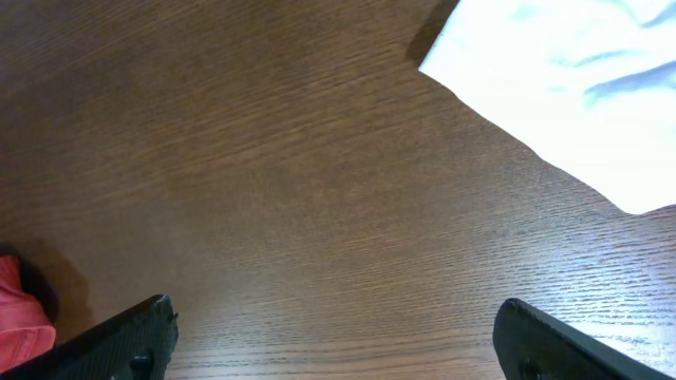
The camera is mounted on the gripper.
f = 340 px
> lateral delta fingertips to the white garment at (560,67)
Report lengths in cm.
11.3 centimetres to the right.
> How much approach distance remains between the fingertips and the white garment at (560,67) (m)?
Approximately 0.111 metres.
